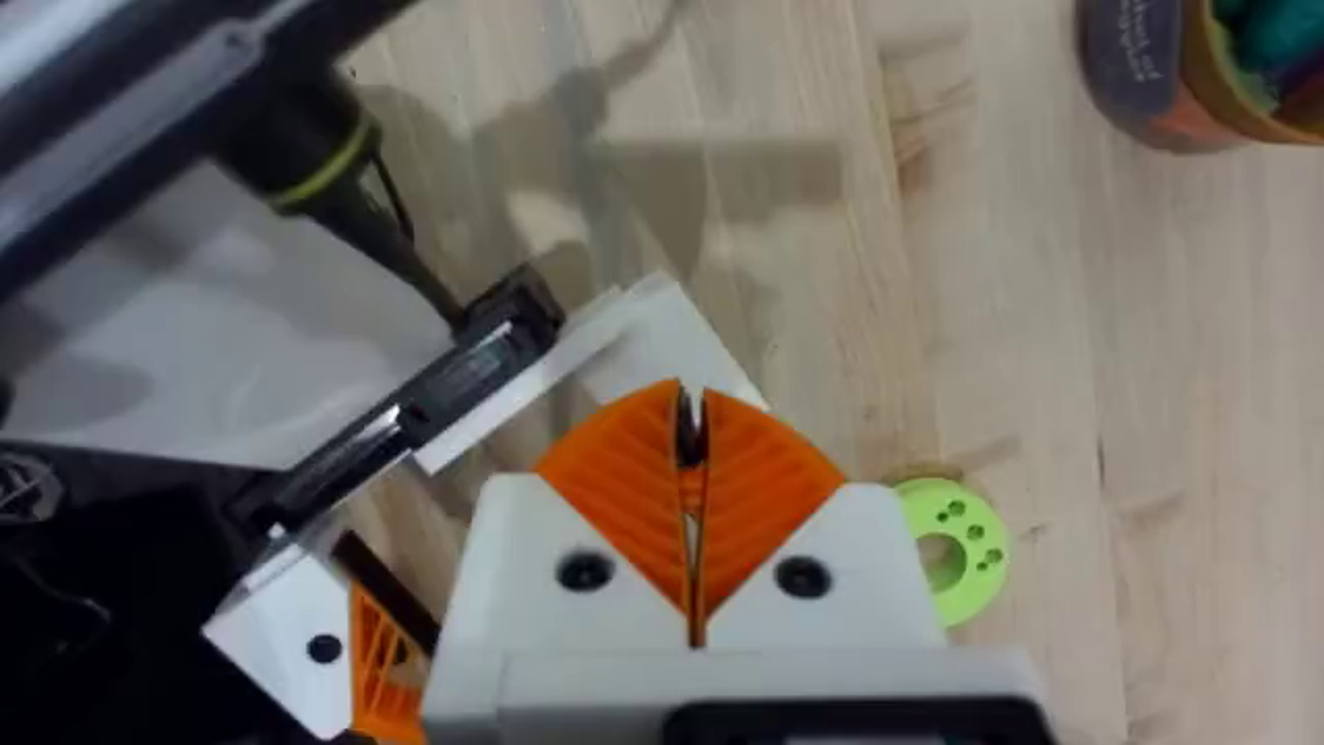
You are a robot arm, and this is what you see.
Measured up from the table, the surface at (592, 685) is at 32.0 cm.
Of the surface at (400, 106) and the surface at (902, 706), the surface at (902, 706) is higher.
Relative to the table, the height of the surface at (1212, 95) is 7.7 cm.
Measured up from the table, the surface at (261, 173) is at 27.9 cm.
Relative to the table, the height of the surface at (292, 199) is 27.5 cm.
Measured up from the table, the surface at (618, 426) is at 26.8 cm.
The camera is 38.6 cm above the table.
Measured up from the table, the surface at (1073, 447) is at 0.0 cm.
